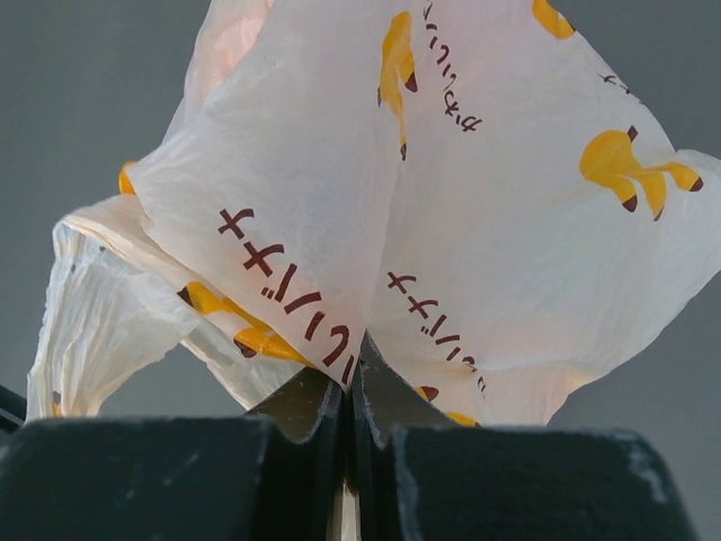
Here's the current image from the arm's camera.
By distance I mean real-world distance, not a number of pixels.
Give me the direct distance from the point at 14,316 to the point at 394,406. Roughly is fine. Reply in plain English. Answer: ~45cm
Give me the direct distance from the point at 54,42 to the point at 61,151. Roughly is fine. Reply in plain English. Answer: ~9cm
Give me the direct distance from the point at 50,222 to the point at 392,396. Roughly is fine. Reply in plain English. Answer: ~41cm
